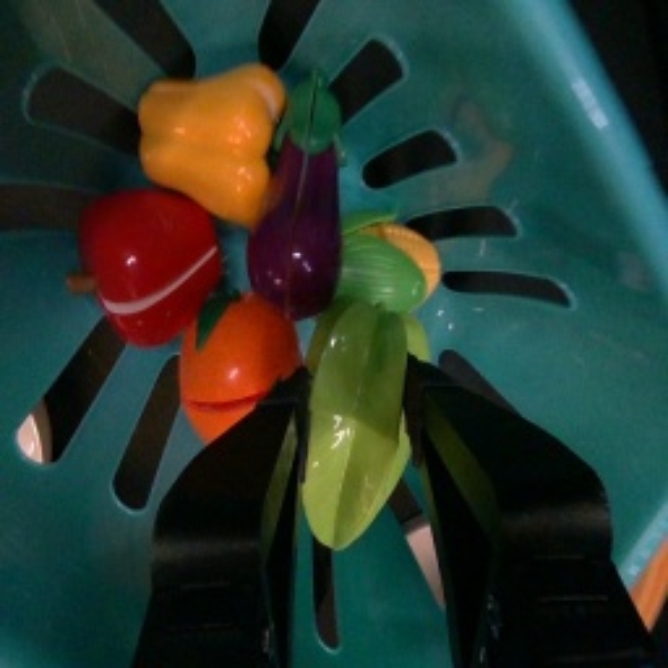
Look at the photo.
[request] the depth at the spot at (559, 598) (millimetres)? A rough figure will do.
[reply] 67 millimetres
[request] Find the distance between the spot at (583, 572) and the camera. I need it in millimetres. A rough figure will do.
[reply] 70 millimetres
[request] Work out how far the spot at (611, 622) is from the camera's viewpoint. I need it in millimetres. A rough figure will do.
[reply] 65 millimetres
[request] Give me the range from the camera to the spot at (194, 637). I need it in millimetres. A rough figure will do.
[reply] 65 millimetres
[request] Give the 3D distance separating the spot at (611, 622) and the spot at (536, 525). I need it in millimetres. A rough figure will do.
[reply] 14 millimetres
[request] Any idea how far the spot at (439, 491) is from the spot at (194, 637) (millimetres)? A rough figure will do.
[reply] 72 millimetres
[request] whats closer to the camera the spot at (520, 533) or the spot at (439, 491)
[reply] the spot at (520, 533)
